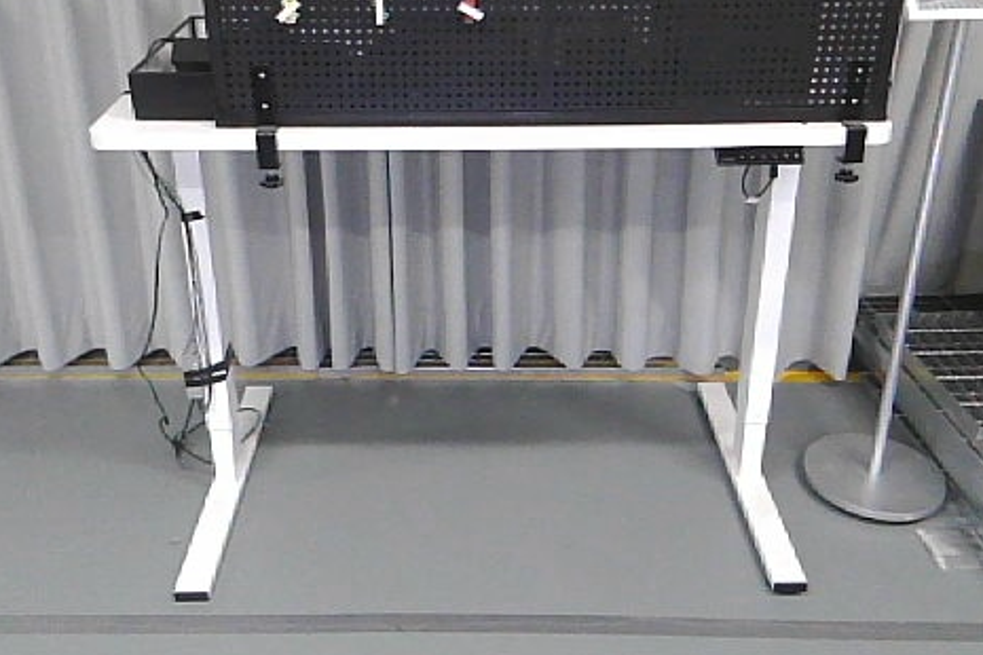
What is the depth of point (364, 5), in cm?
145.3
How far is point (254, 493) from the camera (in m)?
2.105
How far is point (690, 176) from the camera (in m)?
2.269
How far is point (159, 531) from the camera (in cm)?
203.0
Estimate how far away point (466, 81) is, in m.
1.494
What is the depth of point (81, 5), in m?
2.206
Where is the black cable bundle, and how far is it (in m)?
(178, 351), 2.480 m
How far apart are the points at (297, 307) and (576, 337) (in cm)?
65.9
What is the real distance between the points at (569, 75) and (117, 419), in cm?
141.8
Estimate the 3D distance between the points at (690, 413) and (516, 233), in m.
0.561
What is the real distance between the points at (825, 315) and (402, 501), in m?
1.096
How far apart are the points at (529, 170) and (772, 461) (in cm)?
82.2
